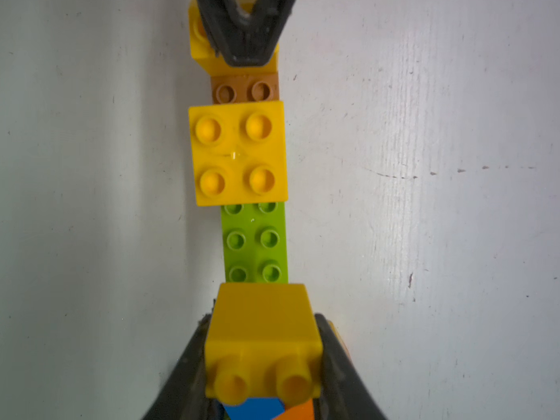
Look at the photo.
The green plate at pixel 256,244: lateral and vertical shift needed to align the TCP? Left 0.004 metres; up 0.012 metres.
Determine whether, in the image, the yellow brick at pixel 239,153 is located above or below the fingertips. Above.
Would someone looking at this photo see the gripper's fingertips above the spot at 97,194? No.
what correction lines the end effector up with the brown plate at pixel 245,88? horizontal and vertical Left 0.008 metres; up 0.068 metres.
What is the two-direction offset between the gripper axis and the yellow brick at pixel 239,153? Left 0.009 metres; up 0.050 metres.
